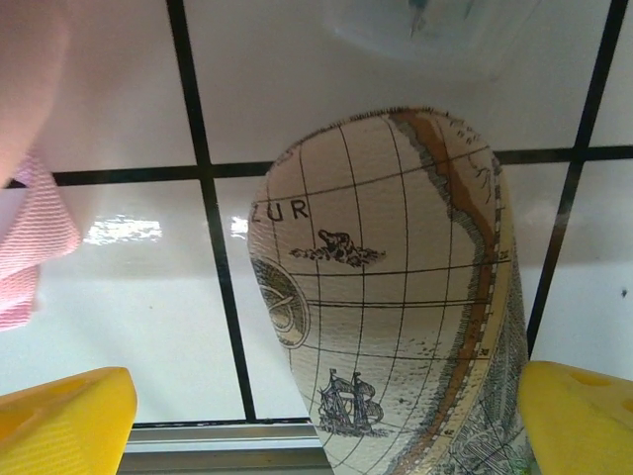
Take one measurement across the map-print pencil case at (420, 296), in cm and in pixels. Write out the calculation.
True span ~ 5.8 cm
Edge pixels: (270, 316), (520, 283)
Span in pixels = sqrt((520 - 270)**2 + (316 - 283)**2) = 252 px
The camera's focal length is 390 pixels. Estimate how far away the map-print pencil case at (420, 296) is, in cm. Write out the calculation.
Depth = focal length * true span / span in pixels = 390 * 5.8 / 252 = 9.0 cm
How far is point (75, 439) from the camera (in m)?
0.07
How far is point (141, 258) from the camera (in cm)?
11.6
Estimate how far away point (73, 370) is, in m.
0.14
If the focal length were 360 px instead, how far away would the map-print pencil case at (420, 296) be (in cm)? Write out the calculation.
Depth = focal length * true span / span in pixels = 360 * 5.8 / 252 = 8.3 cm
